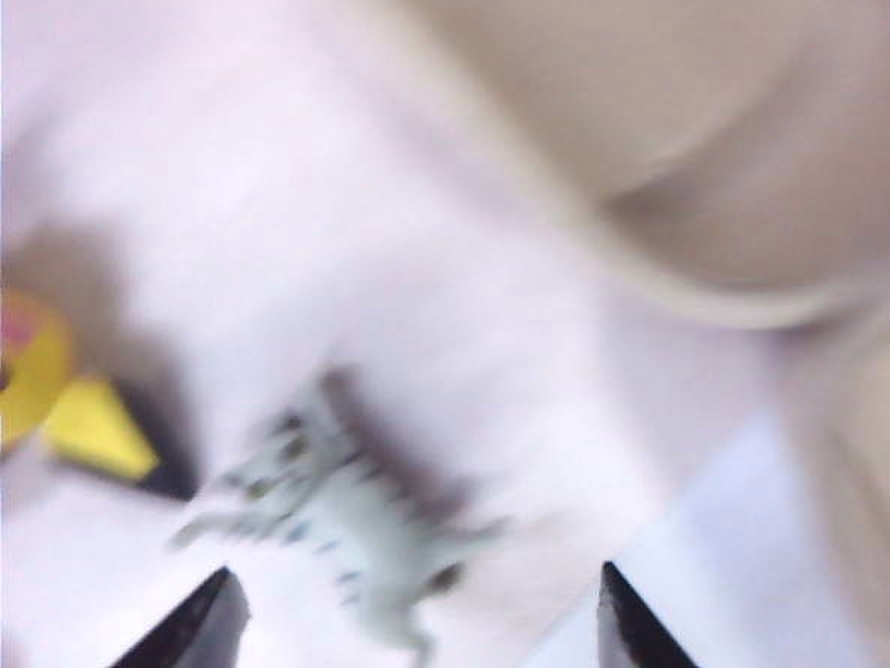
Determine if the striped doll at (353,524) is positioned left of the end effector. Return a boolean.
true
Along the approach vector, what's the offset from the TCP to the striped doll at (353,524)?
4.2 cm
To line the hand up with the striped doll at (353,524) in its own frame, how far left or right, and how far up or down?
2.2 cm left; 4.0 cm down
